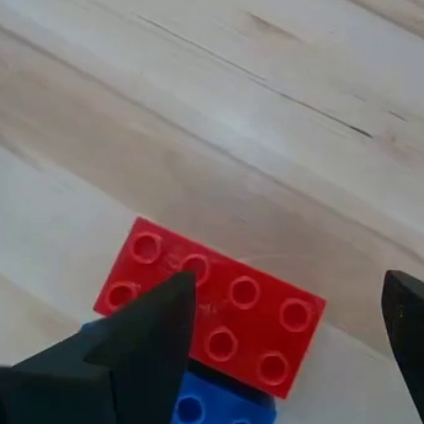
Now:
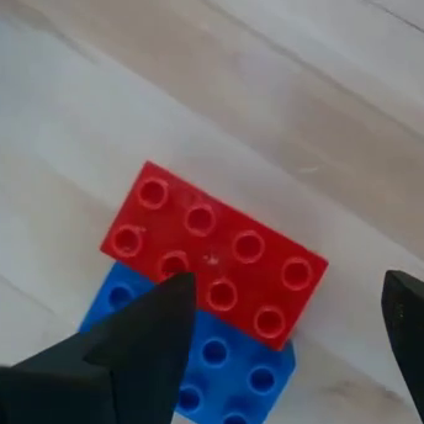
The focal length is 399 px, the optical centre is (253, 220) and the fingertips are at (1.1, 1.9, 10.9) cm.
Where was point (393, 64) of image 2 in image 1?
[320, 155]
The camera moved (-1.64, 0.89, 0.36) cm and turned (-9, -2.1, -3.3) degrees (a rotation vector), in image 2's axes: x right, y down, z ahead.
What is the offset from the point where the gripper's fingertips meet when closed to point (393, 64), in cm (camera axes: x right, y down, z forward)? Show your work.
Match in image 1: (320, 155)
Lens distortion: small
Without the rotation = (320, 155) rotated by (9, 2.1, 3.3) degrees = (344, 92)
Disparity in x = 344 - 393 = -49 px
Pixels from centre = 344 - 253 = 91 px
Depth = (focal length × move right - pixels from centre × move ahead) / disparity = (399 × (-1.64) - 91 × 0.36) / (-49) = (-654.36 - 32.76) / (-49) = -687.12 / (-49) = 14.0 cm
Right of the camera = (x - centre x) × depth / focal length = (393 - 253) × 14.0 / 399 = 4.9 cm
Down from the camera = (y - centre y) × depth / focal length = (64 - 220) × 14.0 / 399 = -5.5 cm
Offset = (right, down, depth) - fingertips = (4.9, -5.5, 14.0) - (1.1, 1.9, 10.9) = (3.8, -7.4, 3.1) cm
Would the fingertips close on that exact spot? no
